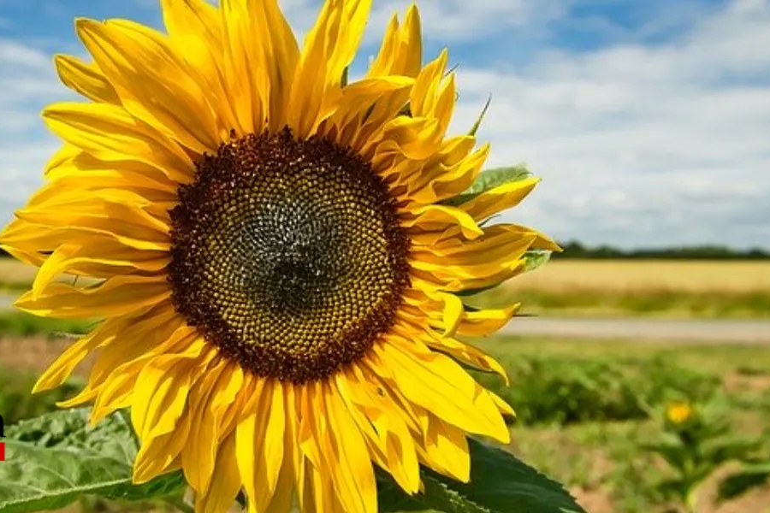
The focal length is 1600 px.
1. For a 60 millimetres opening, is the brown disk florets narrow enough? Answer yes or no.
no
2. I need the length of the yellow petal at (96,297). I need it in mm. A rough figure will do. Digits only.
78
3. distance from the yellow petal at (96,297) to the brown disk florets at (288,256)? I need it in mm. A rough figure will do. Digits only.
101
